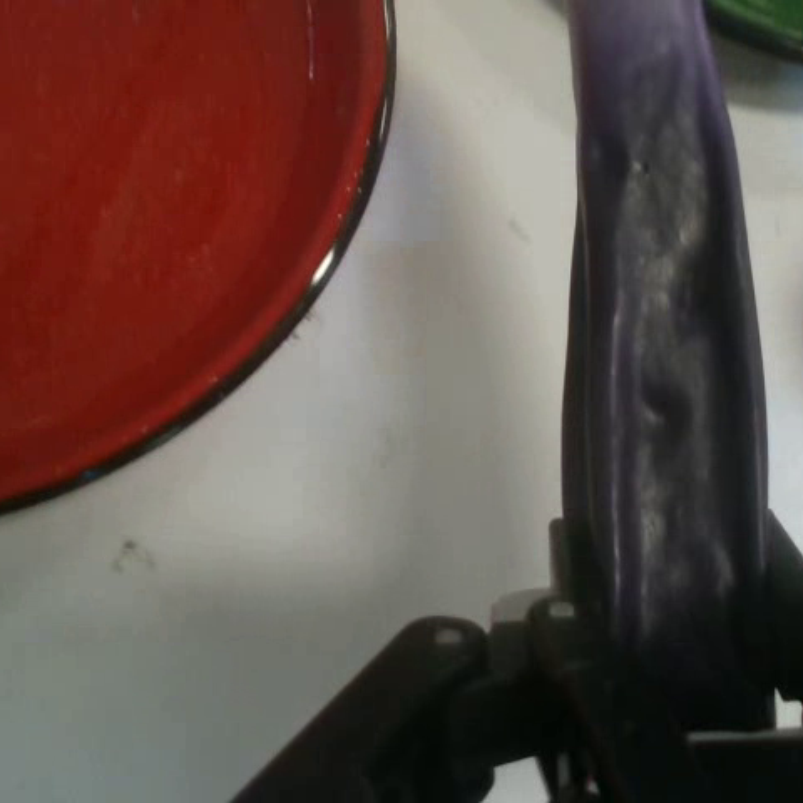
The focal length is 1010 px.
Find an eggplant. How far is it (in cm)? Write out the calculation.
Location: (664, 414)
Endpoints: (567, 367), (760, 362)
Size in pixels = √((760 − 567)² + (367 − 362)²) = 193 px
True size ≈ 3.1 cm
Distance = focal length × true size ÷ size in pixels = 1010 × 3.1 ÷ 193 = 16.2 cm
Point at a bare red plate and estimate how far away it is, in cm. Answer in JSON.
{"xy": [163, 163], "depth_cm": 27.8}
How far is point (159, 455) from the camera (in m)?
0.271
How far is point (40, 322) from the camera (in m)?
0.268
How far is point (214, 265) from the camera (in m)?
0.274
